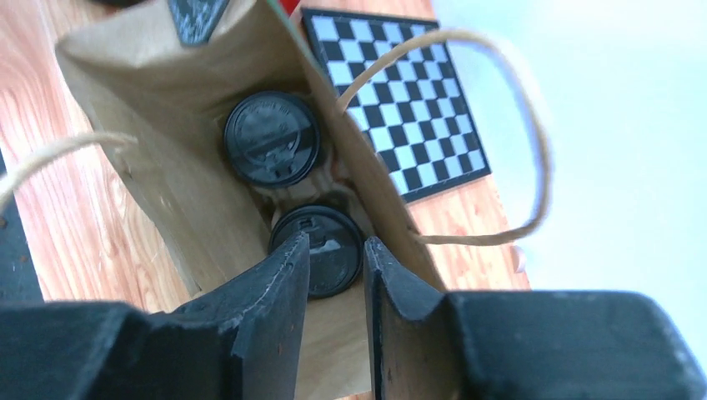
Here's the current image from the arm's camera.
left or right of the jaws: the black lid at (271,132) left
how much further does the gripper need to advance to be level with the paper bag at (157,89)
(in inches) 4 inches
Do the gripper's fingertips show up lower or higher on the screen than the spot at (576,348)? higher
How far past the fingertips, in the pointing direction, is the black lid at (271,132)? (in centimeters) 16 centimeters
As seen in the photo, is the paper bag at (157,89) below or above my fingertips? above
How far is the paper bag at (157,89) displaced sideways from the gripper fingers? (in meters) left 0.11 meters
